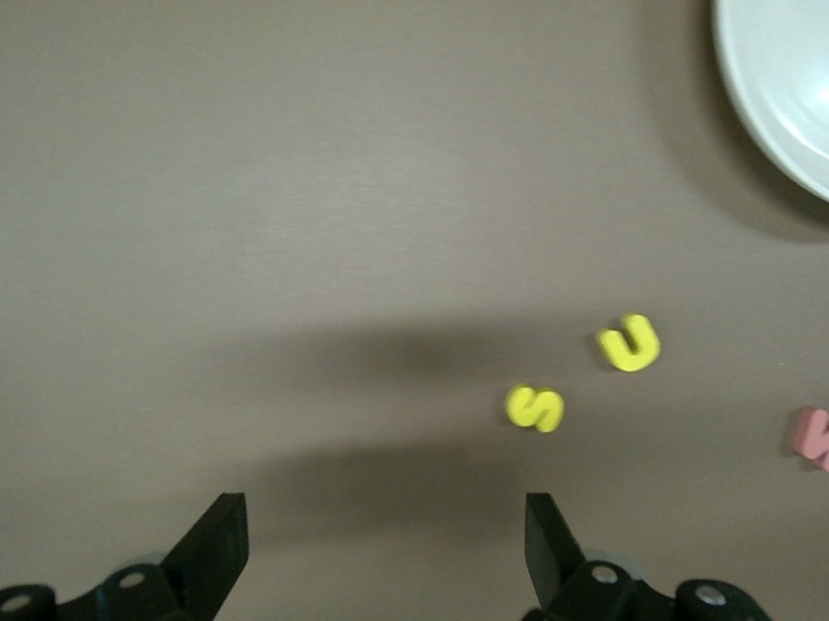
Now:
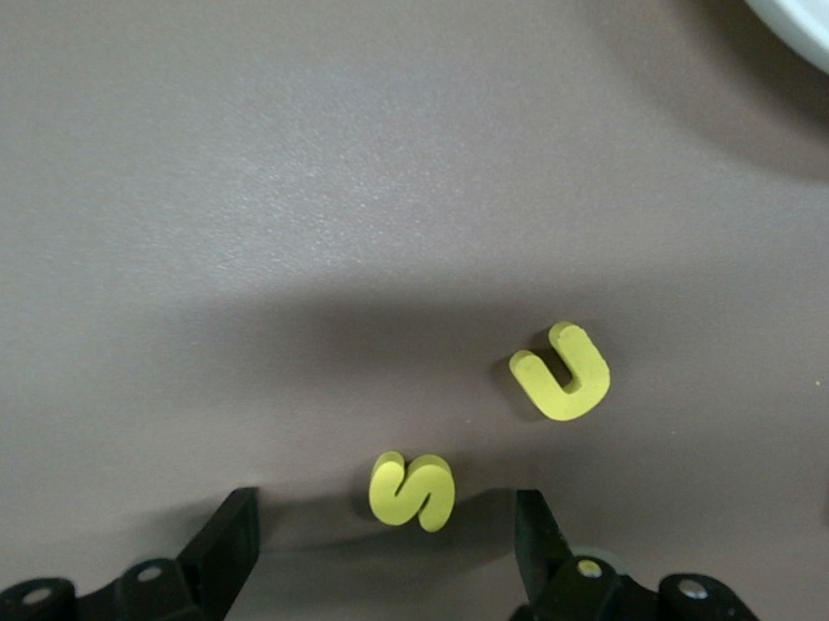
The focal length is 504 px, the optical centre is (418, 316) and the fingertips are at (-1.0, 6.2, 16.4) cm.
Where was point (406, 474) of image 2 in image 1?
[533, 396]
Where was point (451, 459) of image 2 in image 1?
[558, 391]
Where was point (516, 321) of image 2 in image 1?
[596, 314]
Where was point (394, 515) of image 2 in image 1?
[523, 420]
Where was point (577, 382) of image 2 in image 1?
[639, 348]
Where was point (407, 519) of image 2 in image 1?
[531, 423]
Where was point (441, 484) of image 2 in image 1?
[555, 403]
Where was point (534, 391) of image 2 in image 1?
[612, 352]
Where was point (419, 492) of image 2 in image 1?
[539, 408]
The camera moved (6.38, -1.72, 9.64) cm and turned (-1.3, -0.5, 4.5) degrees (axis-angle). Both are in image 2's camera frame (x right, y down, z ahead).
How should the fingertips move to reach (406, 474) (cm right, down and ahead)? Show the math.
Match in image 1: (533, 396)
Lens distortion: small
Corrected for the turn = (533, 396) rotated by (1.3, 0.5, -4.5) degrees = (543, 375)
Parallax in x = 543 - 406 = 137 px
Pixels from centre = 543 - 418 = 125 px
Depth = (focal length * move right - pixels from centre * move ahead) / parallax = (504 * 6.38 - 125 * 9.64) / 137 = (3215.52 - 1205) / 137 = 2010.52 / 137 = 14.7 cm
Right of the camera = (x - centre x) * depth / focal length = (406 - 418) * 14.7 / 504 = -0.3 cm
Down from the camera = (y - centre y) * depth / focal length = (474 - 316) * 14.7 / 504 = 4.6 cm
Offset = (right, down, depth) - fingertips = (-0.3, 4.6, 14.7) - (-1.0, 6.2, 16.4) = (0.7, -1.6, -1.7) cm
Between the fingers? maybe
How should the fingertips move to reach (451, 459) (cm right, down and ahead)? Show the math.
Match in image 1: (558, 391)
Lens distortion: small
Corrected for the turn = (558, 391) rotated by (1.3, 0.5, -4.5) degrees = (567, 368)
Parallax in x = 567 - 451 = 116 px
Pixels from centre = 567 - 418 = 149 px
Depth = (focal length * move right - pixels from centre * move ahead) / parallax = (504 * 6.38 - 149 * 9.64) / 116 = (3215.52 - 1436.36) / 116 = 1779.16 / 116 = 15.3 cm
Right of the camera = (x - centre x) * depth / focal length = (451 - 418) * 15.3 / 504 = 1.0 cm
Down from the camera = (y - centre y) * depth / focal length = (459 - 316) * 15.3 / 504 = 4.3 cm
Offset = (right, down, depth) - fingertips = (1.0, 4.3, 15.3) - (-1.0, 6.2, 16.4) = (2.0, -1.9, -1.1) cm
Between the fingers? no
